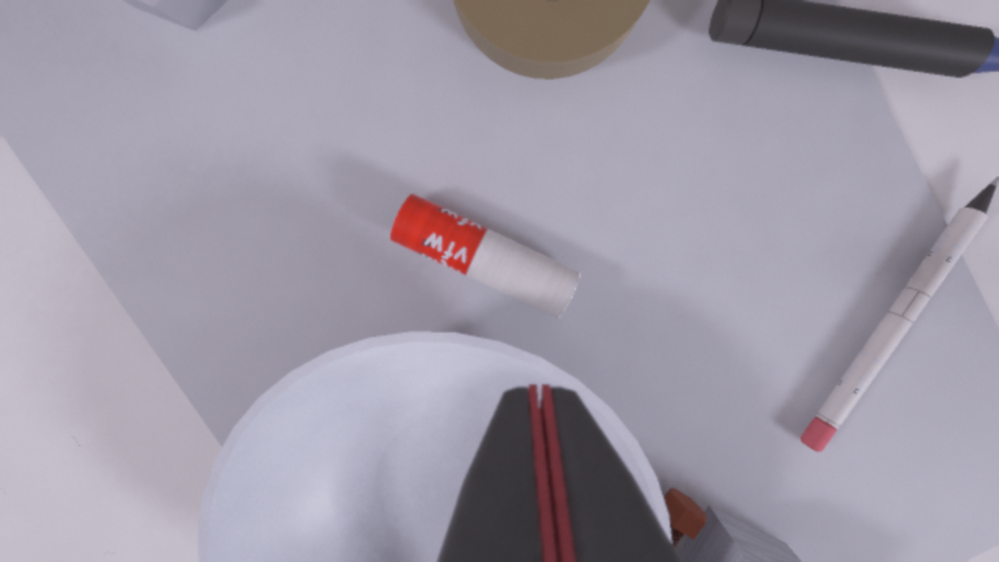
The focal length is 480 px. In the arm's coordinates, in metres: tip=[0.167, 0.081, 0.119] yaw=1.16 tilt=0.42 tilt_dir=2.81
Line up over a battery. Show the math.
Battery: at (484, 255)
Going straight down, the gripper lands at: (523, 307)
Error right in the picture: about -0.014 m
Error up in the picture: about 0.021 m
Picture right, in the arm's axes = (cos(yaw), sin(yaw)) = (cos(1.16), sin(1.16)) = (0.399, 0.917)
Picture up, in the arm's axes = (-sin(yaw), cos(yaw)) = (-0.917, 0.399)
Move = error right * picture right + error up * picture up = -0.014 * (0.399, 0.917) + 0.021 * (-0.917, 0.399) = (-0.025, -0.004) m
Target = tip + move = (0.167, 0.081) + (-0.025, -0.004) = (0.142, 0.077) m
Distance to move = sqrt((-0.025)^2 + (-0.004)^2) = 0.025 m
Lined up before the move (within 0.02 m)? 0.025 >= 0.02, so no
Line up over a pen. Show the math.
Pen: at (898, 319)
Going straight down, the gripper lands at: (523, 307)
Error right in the picture: about 0.133 m
Error up in the picture: about -0.002 m
Picture right, in the arm's axes = (cos(yaw), sin(yaw)) = (cos(1.16), sin(1.16)) = (0.399, 0.917)
Picture up, in the arm's axes = (-sin(yaw), cos(yaw)) = (-0.917, 0.399)
Move = error right * picture right + error up * picture up = 0.133 * (0.399, 0.917) + (-0.002) * (-0.917, 0.399) = (0.055, 0.121) m
Target = tip + move = (0.167, 0.081) + (0.055, 0.121) = (0.222, 0.202) m
Distance to move = sqrt(0.055^2 + 0.121^2) = 0.133 m
Lined up before the move (within 0.02 m)? 0.133 >= 0.02, so no
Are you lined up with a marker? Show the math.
Marker: at (856, 36)
Going straight down, the gripper lands at: (523, 307)
Error right in the picture: about 0.104 m
Error up in the picture: about 0.091 m
Picture right, in the arm's axes = (cos(yaw), sin(yaw)) = (cos(1.16), sin(1.16)) = (0.399, 0.917)
Picture up, in the arm's axes = (-sin(yaw), cos(yaw)) = (-0.917, 0.399)
Move = error right * picture right + error up * picture up = 0.104 * (0.399, 0.917) + 0.091 * (-0.917, 0.399) = (-0.042, 0.132) m
Target = tip + move = (0.167, 0.081) + (-0.042, 0.132) = (0.125, 0.213) m
Distance to move = sqrt((-0.042)^2 + 0.132^2) = 0.139 m
Lined up (within 0.02 m)? 0.139 >= 0.02, so no
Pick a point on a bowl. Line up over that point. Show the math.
Bowl: at (375, 450)
Going straight down, the gripper lands at: (523, 307)
Error right in the picture: about -0.057 m
Error up in the picture: about -0.055 m
Picture right, in the arm's axes = (cos(yaw), sin(yaw)) = (cos(1.16), sin(1.16)) = (0.399, 0.917)
Picture up, in the arm's axes = (-sin(yaw), cos(yaw)) = (-0.917, 0.399)
Move = error right * picture right + error up * picture up = -0.057 * (0.399, 0.917) + (-0.055) * (-0.917, 0.399) = (0.028, -0.074) m
Target = tip + move = (0.167, 0.081) + (0.028, -0.074) = (0.195, 0.007) m
Distance to move = sqrt(0.028^2 + (-0.074)^2) = 0.079 m
Lined up before the move (within 0.02 m)? 0.079 >= 0.02, so no
